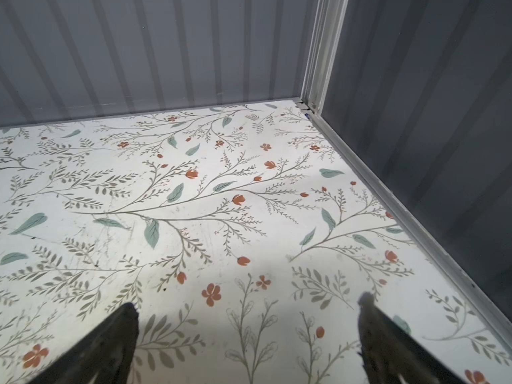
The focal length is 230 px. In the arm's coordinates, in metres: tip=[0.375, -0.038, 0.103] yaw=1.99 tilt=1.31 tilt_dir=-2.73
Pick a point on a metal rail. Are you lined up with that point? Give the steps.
Metal rail: at (425, 231)
Going straight down, the gripper lands at: (241, 372)
Error right in the picture ≈ 0.215 m
Error up in the picture ≈ 0.127 m
Picture right, in the arm's axes = (cos(yaw), sin(yaw)) = (cos(1.99), sin(1.99)) = (-0.407, 0.913)
Picture up, in the arm's axes = (-sin(yaw), cos(yaw)) = (-0.913, -0.407)
Move = error right × picture right + error up × picture up = 0.215 × (-0.407, 0.913) + 0.127 × (-0.913, -0.407) = (-0.203, 0.145) m
Target = tip + move = (0.375, -0.038) + (-0.203, 0.145) = (0.172, 0.107) m
Length of the move = √((-0.203)² + 0.145²) = 0.249 m
Lined up (within 0.02 m)? 0.249 ≥ 0.02, so no
